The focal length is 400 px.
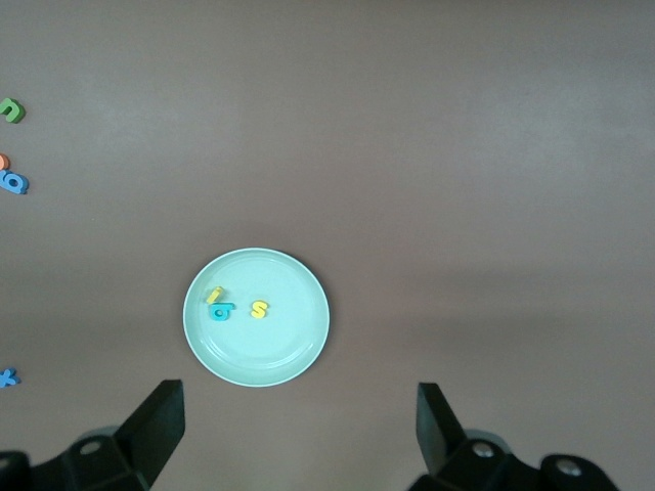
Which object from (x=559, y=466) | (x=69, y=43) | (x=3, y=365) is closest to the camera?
(x=559, y=466)

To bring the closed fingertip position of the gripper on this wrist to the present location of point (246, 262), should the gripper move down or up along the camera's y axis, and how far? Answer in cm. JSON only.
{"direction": "up", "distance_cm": 3.9}

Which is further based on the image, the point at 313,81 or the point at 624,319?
the point at 624,319

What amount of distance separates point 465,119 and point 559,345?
36.0 cm

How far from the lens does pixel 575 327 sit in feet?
1.90

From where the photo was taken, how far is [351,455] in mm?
605

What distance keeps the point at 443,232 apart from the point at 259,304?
27.6 cm

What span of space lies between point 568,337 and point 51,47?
0.81 meters

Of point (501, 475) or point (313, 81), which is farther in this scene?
point (313, 81)

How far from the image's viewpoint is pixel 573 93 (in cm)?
52.7

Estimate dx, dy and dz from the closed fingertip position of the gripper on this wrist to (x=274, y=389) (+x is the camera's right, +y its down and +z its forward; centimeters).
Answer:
(-7.1, 15.1, 42.1)

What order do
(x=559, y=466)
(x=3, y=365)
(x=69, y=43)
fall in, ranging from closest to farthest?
1. (x=559, y=466)
2. (x=69, y=43)
3. (x=3, y=365)

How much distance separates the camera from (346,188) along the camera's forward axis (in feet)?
1.77

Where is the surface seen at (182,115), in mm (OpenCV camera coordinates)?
(-194, -174, 518)

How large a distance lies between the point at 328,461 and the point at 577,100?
63.1cm

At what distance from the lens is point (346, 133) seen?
52.7cm

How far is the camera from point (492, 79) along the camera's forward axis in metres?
0.52

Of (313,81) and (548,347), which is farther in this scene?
(548,347)

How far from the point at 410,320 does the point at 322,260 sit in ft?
0.51

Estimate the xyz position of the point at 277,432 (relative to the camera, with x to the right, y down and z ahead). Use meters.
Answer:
(-0.079, 0.280, 0.596)

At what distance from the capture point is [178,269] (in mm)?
552

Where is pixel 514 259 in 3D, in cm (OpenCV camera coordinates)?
(26.2, 1.7, 56.2)

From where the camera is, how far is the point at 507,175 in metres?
0.54

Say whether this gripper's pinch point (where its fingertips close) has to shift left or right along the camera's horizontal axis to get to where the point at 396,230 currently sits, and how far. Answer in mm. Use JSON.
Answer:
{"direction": "right", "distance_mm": 103}

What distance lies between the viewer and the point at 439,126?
529 millimetres

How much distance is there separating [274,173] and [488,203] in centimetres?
29.7

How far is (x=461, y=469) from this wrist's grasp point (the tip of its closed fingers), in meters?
0.08
